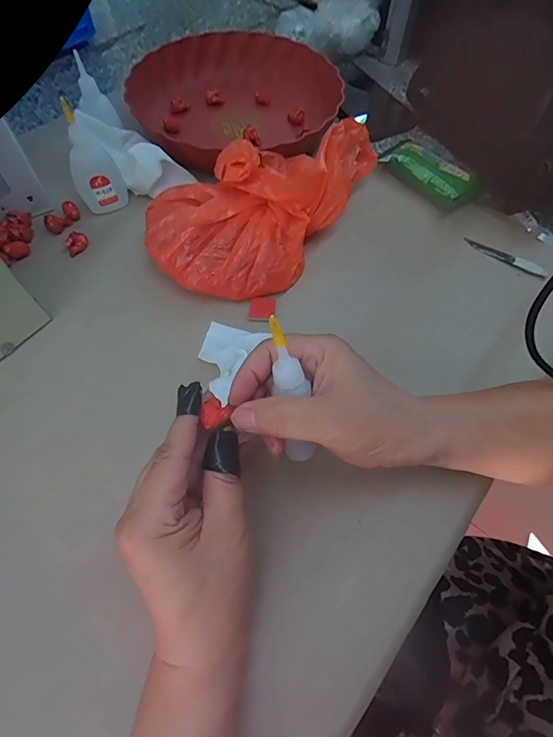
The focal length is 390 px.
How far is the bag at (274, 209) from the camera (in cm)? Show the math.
Edges: (167, 276), (367, 129)
True span across the view: about 23.6 cm
Apparent span = sqrt((367 - 167)^2 + (276 - 129)^2) = 248 px
Distance = focal length * true span / apparent span = 390 * 23.6 / 248 = 37.1 cm
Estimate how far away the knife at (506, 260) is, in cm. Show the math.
Edges: (465, 241), (547, 274)
True span across the view: about 8.7 cm
Apparent span = sqrt((547 - 465)^2 + (274 - 241)^2) = 88 px
Distance = focal length * true span / apparent span = 390 * 8.7 / 88 = 38.6 cm
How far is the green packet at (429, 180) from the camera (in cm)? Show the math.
Edges: (385, 151), (470, 201)
True span across the view: about 10.9 cm
Apparent span = sqrt((470 - 385)^2 + (201 - 151)^2) = 99 px
Distance = focal length * true span / apparent span = 390 * 10.9 / 99 = 42.9 cm
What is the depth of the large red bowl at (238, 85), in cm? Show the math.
Edges: (134, 117), (341, 75)
True span across the view: about 25.3 cm
Apparent span = sqrt((341 - 134)^2 + (117 - 75)^2) = 211 px
Distance = focal length * true span / apparent span = 390 * 25.3 / 211 = 46.8 cm
